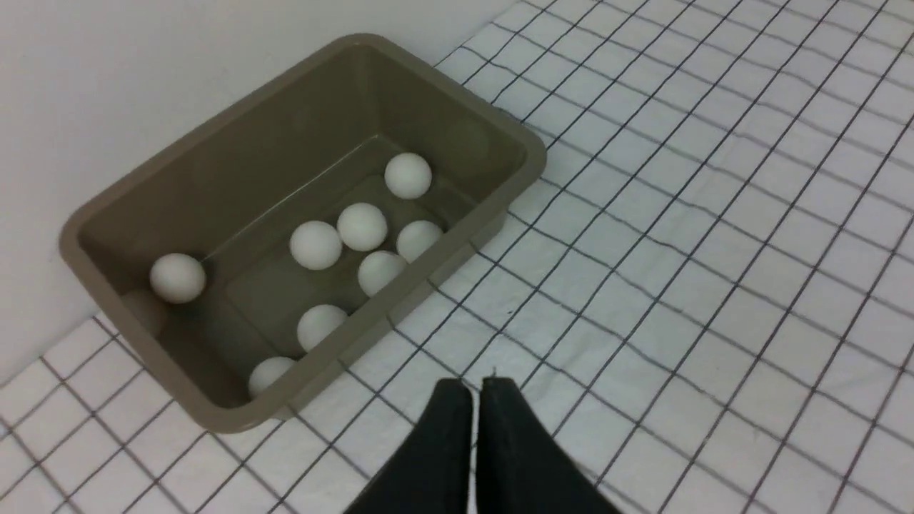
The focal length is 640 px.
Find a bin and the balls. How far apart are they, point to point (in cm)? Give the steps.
Bin: at (235, 143), depth ≈ 50.2 cm
Balls: at (315, 243), depth ≈ 50.5 cm
Offset in the image plane ≈ 9.8 cm
Depth offset = 50.5 - 50.2 = 0.3 cm
Distance = √(offset in the image plane² + depth offset²) = √(9.8² + 0.3²) = 9.8 cm
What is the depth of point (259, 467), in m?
0.452
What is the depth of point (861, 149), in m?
0.528
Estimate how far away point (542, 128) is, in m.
0.585
